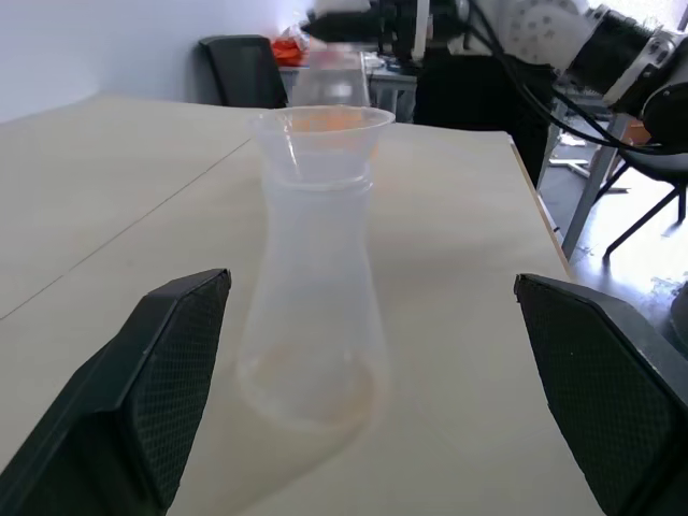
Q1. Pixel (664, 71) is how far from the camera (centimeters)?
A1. 29.2

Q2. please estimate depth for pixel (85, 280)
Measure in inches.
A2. 11.9

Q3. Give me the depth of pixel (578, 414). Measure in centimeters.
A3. 7.4

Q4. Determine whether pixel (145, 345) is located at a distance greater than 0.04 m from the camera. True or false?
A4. True.

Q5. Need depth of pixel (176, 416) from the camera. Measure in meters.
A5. 0.069

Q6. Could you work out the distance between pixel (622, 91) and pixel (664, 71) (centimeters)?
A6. 2.6

